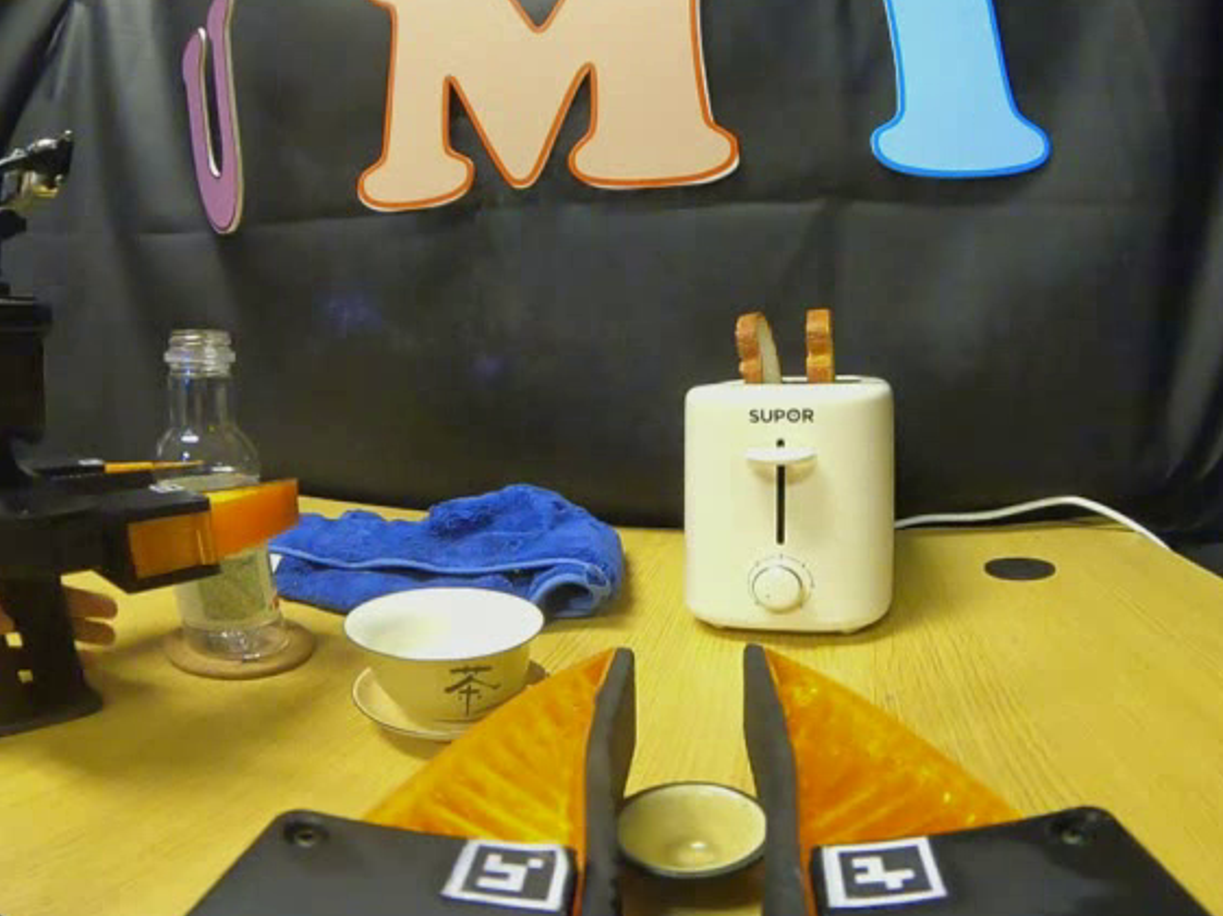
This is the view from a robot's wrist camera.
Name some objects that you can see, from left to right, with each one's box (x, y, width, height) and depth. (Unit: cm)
1. clear glass bottle: [153, 329, 137, 332]; 29.2 cm
2. blue towel: [270, 484, 351, 135]; 45.4 cm
3. white toaster: [682, 377, 212, 255]; 38.4 cm

